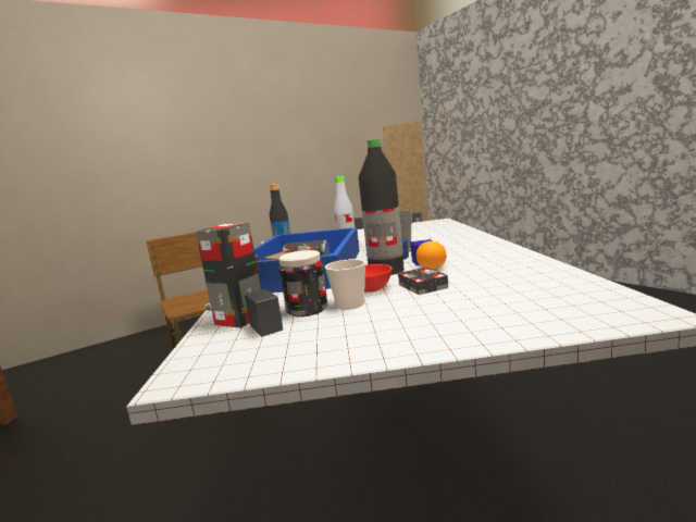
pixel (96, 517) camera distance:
1.5 m
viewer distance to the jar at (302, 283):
0.7 m
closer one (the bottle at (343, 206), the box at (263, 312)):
the box
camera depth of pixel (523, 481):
1.4 m
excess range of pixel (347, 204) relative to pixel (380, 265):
0.4 m
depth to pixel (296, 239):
1.3 m
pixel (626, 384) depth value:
1.9 m
